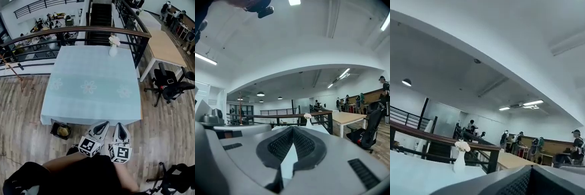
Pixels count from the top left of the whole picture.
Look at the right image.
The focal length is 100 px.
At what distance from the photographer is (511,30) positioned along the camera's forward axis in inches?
68.96

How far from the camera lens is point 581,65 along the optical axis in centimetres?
200.3

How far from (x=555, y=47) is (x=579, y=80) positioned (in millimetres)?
1575

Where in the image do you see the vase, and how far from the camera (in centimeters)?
(461, 156), 85.2 centimeters

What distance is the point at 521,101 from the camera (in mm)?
5484

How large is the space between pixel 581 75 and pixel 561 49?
49.21 inches

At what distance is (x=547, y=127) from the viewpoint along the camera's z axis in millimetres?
4221

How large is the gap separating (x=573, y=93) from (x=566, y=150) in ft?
8.15

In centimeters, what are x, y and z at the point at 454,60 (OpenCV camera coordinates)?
(-138.0, -149.2, 435.8)

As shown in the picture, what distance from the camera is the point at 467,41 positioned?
138.2 cm

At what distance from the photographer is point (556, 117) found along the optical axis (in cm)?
404.5

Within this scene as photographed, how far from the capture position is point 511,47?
5.509ft

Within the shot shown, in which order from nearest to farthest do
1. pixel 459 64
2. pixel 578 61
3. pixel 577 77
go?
1. pixel 578 61
2. pixel 577 77
3. pixel 459 64

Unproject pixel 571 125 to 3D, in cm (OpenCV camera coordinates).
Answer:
(348.2, 114.2, 316.6)

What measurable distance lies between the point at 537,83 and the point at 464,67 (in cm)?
352.1

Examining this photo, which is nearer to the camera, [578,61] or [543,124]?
[578,61]

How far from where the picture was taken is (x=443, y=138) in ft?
3.66

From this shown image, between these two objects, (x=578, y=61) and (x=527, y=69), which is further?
(x=578, y=61)
